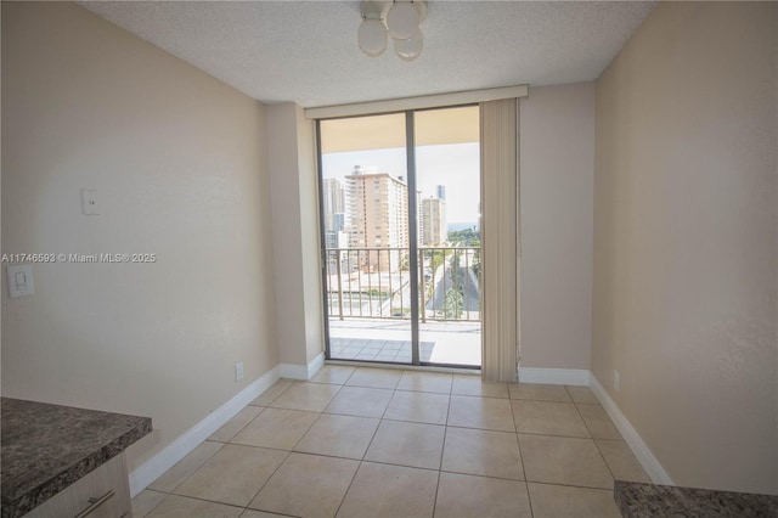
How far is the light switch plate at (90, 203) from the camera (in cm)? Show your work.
Edge pixels: (88, 188), (91, 215)
True size ≈ 12.2 cm
Size in the image = sqrt((91 - 88)^2 + (215 - 188)^2) = 27 px
Focal length ≈ 360 px
Distance = focal length * true size / size in the image = 360 * 12.2 / 27 = 162.7 cm
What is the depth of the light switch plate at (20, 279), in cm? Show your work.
Edge pixels: (19, 264), (19, 297)
True size ≈ 12.4 cm
Size in the image = 297 - 264 = 33 px
Distance = focal length * true size / size in the image = 360 * 12.4 / 33 = 135.3 cm
